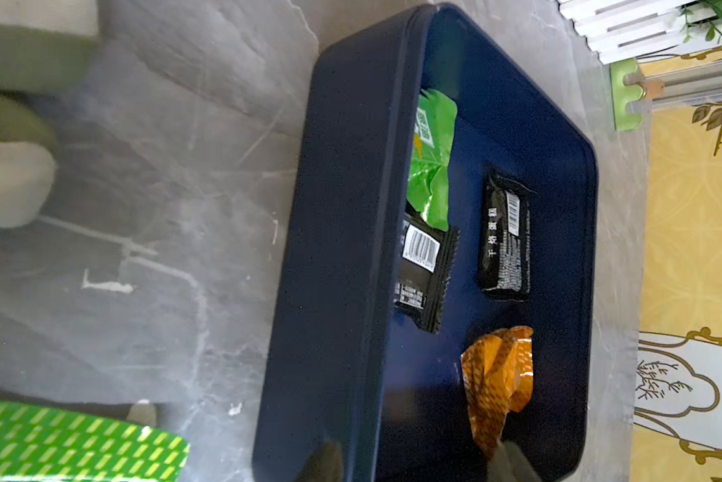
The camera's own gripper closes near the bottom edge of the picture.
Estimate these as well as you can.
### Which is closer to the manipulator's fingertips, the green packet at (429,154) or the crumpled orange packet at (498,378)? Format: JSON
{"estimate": "green packet"}

